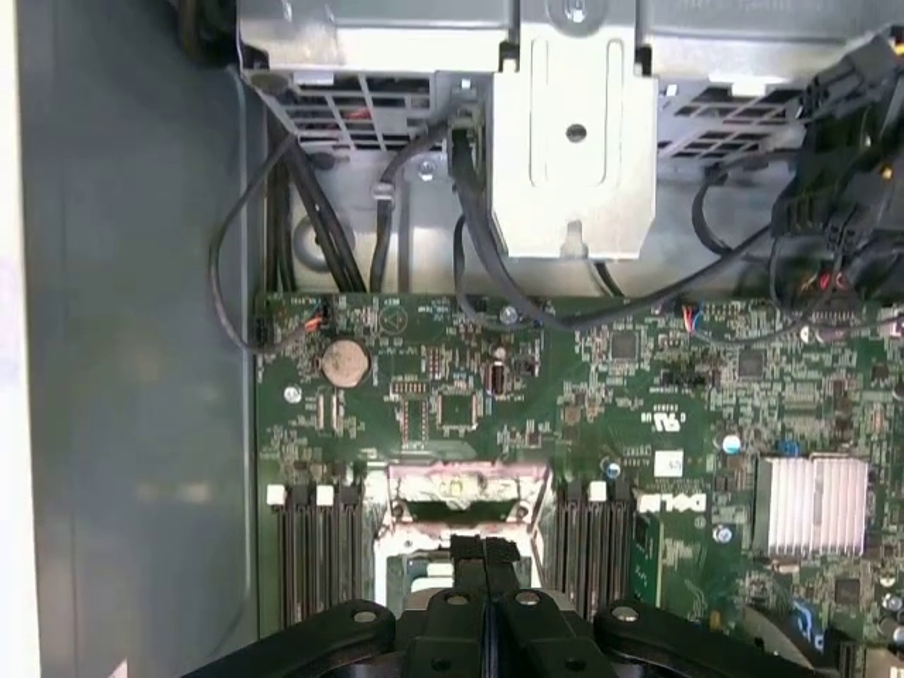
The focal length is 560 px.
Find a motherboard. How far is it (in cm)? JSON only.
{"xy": [714, 483], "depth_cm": 25.7}
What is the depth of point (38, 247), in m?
0.116
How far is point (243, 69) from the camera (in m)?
0.164
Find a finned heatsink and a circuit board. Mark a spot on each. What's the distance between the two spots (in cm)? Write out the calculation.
Finned heatsink: pixel (811, 500), depth: about 24.9 cm
Circuit board: pixel (632, 401), depth: about 25.4 cm
Difference in the image plane: about 9.2 cm
Depth difference = 25.4 - 24.9 = 0.5 cm
Distance = sqrt(difference in the image plane^2 + depth difference^2) = sqrt(9.2^2 + 0.5^2) = 9.2 cm
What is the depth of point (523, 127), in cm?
16.2
